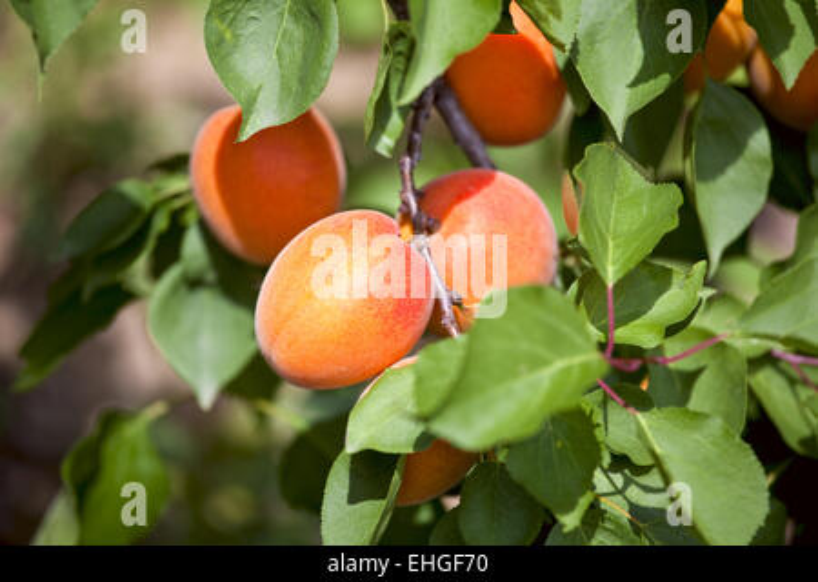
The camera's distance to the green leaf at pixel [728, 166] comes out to 37 cm.
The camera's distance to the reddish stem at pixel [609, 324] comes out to 32 cm.
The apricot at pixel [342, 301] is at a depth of 33 cm.
